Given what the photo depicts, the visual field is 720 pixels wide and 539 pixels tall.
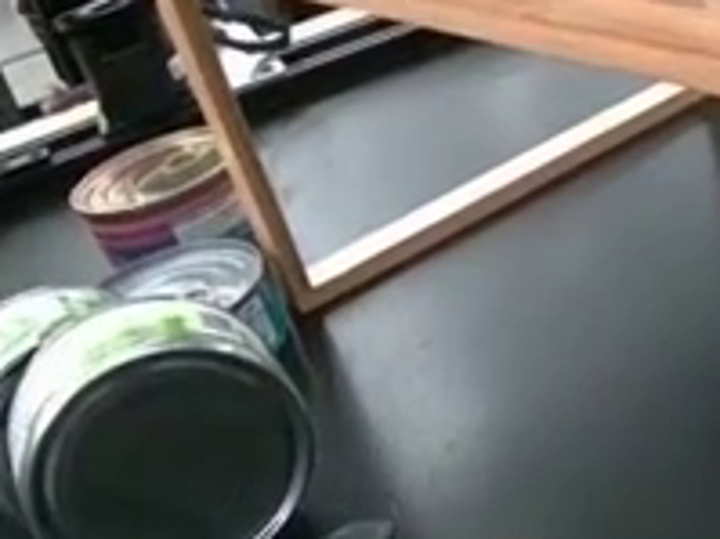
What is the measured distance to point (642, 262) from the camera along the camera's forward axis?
462 mm

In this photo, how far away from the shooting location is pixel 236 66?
0.820 meters

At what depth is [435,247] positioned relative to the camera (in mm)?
529

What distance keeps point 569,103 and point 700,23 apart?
45.7 cm

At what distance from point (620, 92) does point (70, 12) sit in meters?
0.315

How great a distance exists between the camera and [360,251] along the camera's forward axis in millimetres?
525

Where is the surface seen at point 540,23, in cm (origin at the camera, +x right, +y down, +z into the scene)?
(3.5, -4.7, 22.8)

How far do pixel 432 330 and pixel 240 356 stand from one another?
0.433 ft

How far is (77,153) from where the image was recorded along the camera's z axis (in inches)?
29.68

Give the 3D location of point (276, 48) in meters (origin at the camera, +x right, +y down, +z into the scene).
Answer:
(-0.052, -0.146, 0.820)

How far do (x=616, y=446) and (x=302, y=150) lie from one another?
1.224 ft

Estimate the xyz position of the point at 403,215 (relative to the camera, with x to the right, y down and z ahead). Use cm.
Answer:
(2.3, -2.5, 57.1)

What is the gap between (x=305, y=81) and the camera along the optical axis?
2.585 feet

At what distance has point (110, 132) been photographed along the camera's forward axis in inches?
29.37

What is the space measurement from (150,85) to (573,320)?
0.388 meters

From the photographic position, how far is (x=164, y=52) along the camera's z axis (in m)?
0.743

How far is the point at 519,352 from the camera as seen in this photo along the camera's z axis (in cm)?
43.1

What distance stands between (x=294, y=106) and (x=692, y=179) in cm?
32.5
